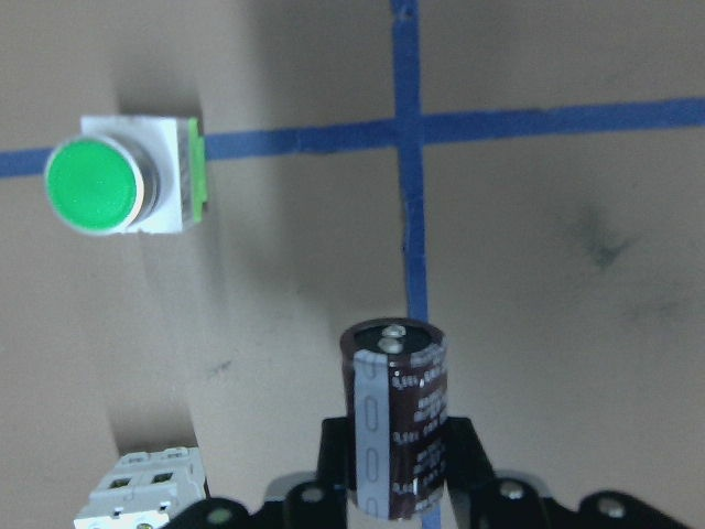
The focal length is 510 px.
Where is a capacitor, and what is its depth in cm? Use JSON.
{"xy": [394, 371], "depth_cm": 13.3}
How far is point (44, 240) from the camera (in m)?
0.202
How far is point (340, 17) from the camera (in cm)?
18.3
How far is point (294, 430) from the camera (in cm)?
22.7
